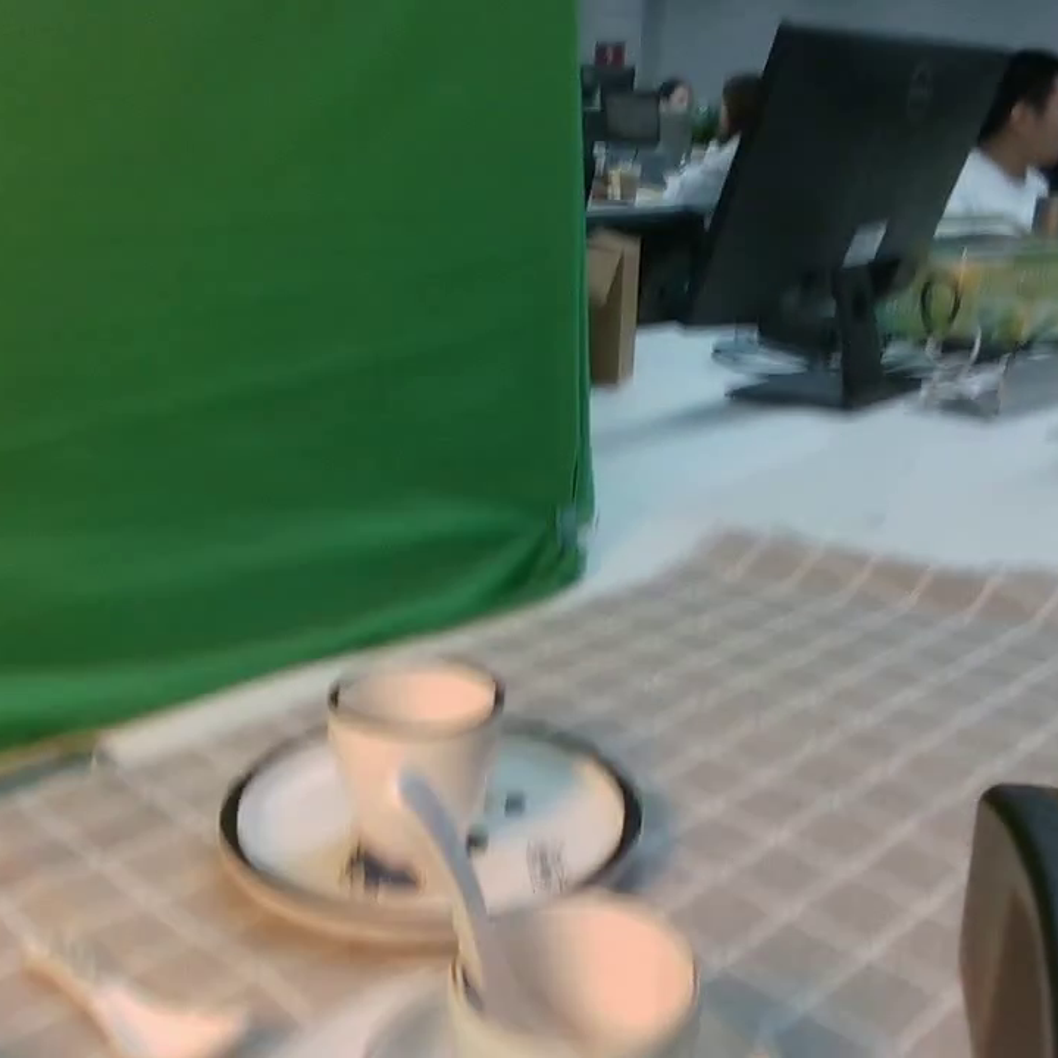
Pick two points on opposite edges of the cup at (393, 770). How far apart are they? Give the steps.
True size ~ 6.5 cm
Edge pixels: (340, 770), (491, 770)
Size in pixels = 491 - 340 = 151 px
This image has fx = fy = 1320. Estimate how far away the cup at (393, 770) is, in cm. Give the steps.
Distance from the camera = focal length * true size / size in pixels = 1320 * 6.5 / 151 = 56.8 cm
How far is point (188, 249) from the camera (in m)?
0.696
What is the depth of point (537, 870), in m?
0.595
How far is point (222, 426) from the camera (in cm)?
73.8
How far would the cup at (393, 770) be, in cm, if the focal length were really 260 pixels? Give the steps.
Distance from the camera = focal length * true size / size in pixels = 260 * 6.5 / 151 = 11.2 cm
